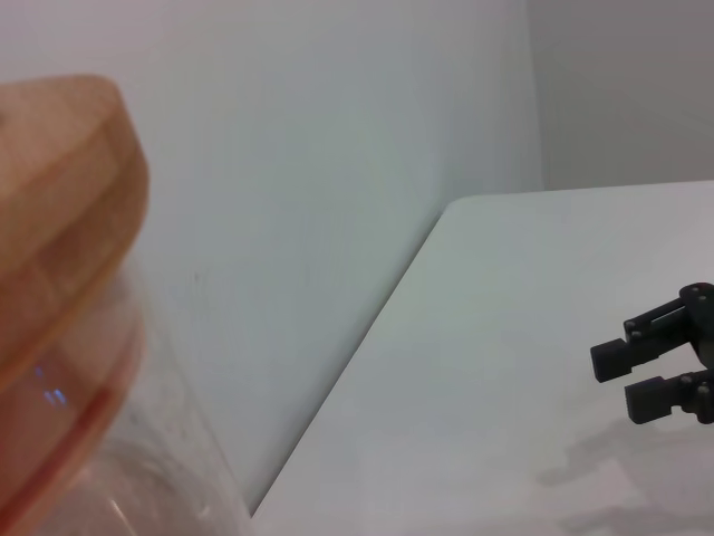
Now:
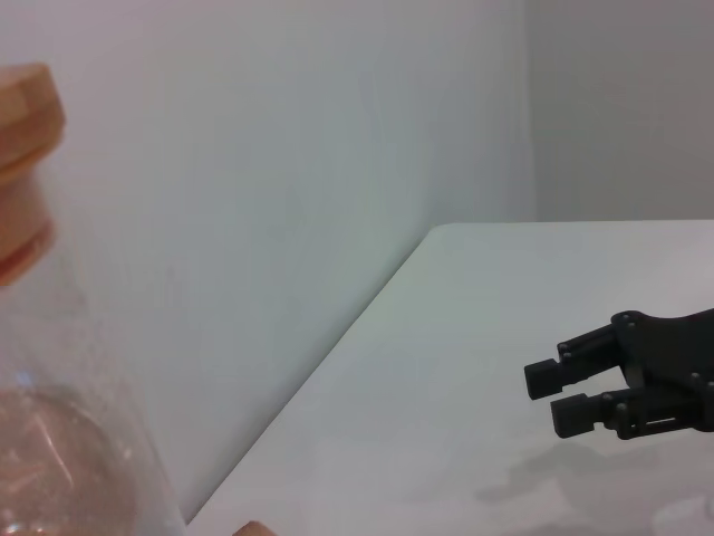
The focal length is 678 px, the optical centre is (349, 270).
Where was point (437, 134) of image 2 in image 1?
[449, 103]
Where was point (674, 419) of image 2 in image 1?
out of view
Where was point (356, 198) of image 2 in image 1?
[376, 177]
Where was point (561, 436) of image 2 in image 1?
[636, 421]
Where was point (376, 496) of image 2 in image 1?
[436, 497]
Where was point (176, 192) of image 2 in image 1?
[199, 184]
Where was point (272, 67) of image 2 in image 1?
[287, 40]
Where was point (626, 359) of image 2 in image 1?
[699, 335]
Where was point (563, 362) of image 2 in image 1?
[632, 341]
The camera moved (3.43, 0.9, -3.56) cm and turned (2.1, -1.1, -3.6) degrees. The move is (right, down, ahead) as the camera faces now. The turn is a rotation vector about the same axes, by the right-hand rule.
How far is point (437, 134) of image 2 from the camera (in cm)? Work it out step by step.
In image 1: (449, 103)
Lens distortion: small
Without the rotation = (449, 103) rotated by (-2.1, 1.1, 3.6) degrees = (471, 136)
Shift in x = 471 - 437 = 34 px
Pixels from centre = 471 - 349 = 122 px
Depth = (focal length * move right - pixels from centre * move ahead) / shift = (678 * 3.43 - 122 * (-3.56)) / 34 = (2325.54 - (-434.32)) / 34 = 2759.86 / 34 = 81.2 cm
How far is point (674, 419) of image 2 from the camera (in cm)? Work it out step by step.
In image 1: out of view, so can't triangulate
Estimated depth ~ 38.2 cm
